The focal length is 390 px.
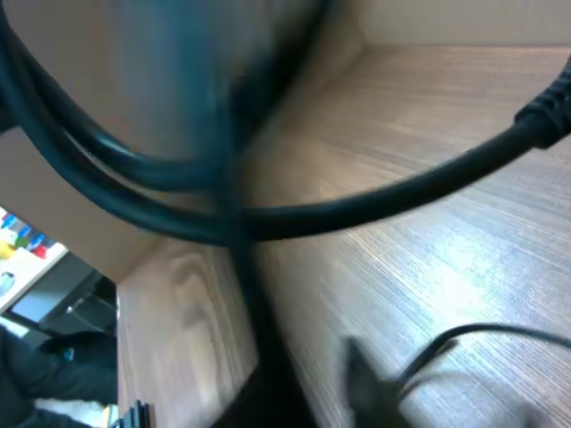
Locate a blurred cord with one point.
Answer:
[251,285]

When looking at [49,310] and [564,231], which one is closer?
[564,231]

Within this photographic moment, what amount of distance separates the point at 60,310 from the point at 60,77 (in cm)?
187.2

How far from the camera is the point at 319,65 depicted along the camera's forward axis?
0.861 meters

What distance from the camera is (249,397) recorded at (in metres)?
0.065

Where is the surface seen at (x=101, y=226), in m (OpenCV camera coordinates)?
(-0.380, 0.026, 0.831)

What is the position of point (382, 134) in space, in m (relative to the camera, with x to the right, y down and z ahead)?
(0.156, -0.126, 0.606)

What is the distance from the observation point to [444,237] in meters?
0.405

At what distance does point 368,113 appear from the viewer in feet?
2.233

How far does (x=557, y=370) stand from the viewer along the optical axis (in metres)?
0.267

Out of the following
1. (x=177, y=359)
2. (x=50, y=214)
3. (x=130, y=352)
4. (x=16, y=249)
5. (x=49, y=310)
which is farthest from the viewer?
(x=49, y=310)

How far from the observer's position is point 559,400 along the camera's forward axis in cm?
25.5

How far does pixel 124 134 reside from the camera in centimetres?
77.4

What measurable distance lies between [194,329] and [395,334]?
333mm

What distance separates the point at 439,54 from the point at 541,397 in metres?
0.579

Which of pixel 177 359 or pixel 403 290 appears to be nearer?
pixel 403 290

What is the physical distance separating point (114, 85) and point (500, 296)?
72.3cm

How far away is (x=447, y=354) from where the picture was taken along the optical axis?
324 millimetres
